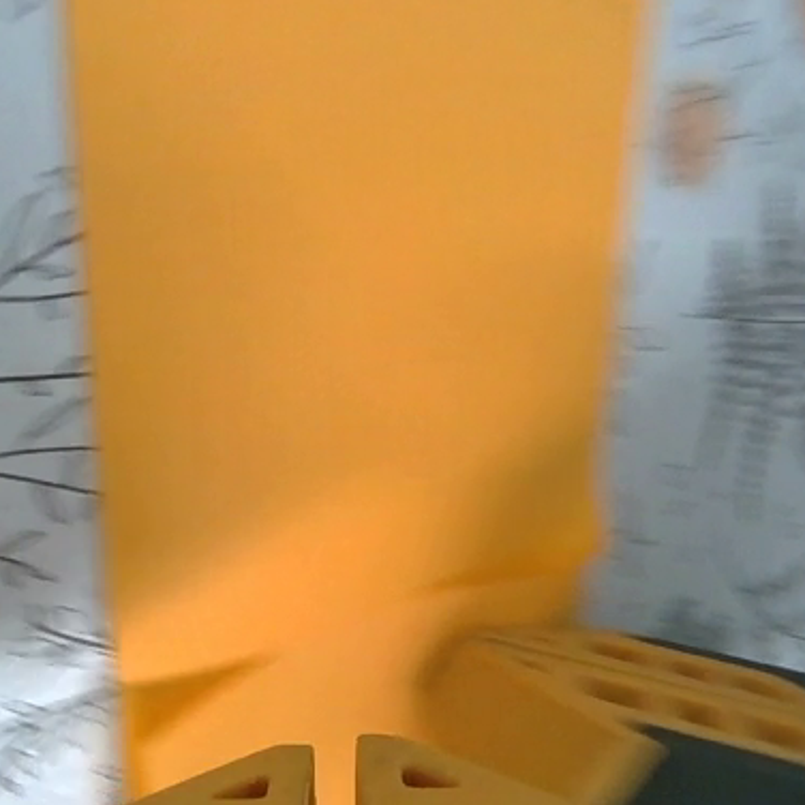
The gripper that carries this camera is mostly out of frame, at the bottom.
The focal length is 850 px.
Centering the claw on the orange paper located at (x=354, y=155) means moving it 0.1 inches right and 2.4 inches up.
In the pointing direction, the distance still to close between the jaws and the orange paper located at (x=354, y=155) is 2.1 inches.
